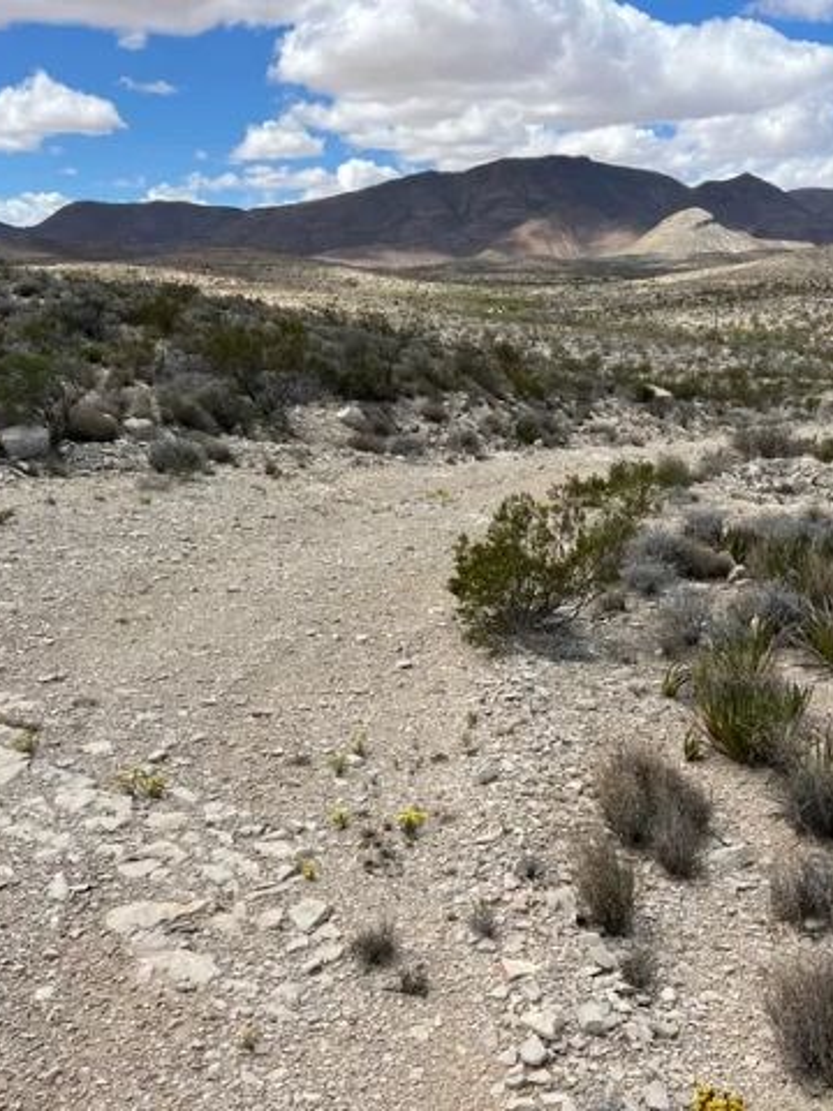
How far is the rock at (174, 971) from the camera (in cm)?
484.8
